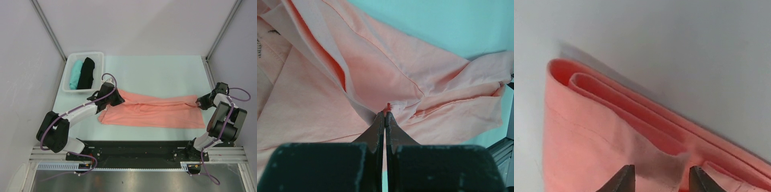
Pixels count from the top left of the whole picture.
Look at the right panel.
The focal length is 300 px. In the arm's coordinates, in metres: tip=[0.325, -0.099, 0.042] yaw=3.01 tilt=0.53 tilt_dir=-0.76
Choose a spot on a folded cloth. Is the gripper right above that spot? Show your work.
Folded cloth: pixel (592, 142)
Where the gripper would land: (672, 153)
Offset right in the image ≈ -0.046 m
Offset up in the image ≈ -0.002 m
Image right, in the arm's axes = (cos(yaw), sin(yaw)) = (cos(3.01), sin(3.01)) = (-0.991, 0.131)
Image up, in the arm's axes = (-sin(yaw), cos(yaw)) = (-0.131, -0.991)
Move = offset right × image right + offset up × image up = -0.046 × (-0.991, 0.131) + (-0.002) × (-0.131, -0.991) = (0.046, -0.004) m
New position = tip + move = (0.325, -0.099) + (0.046, -0.004) = (0.371, -0.103) m
Distance to move = √(0.046² + (-0.004)²) = 0.046 m
Lined up (within 0.02 m)? 0.046 ≥ 0.02, so no
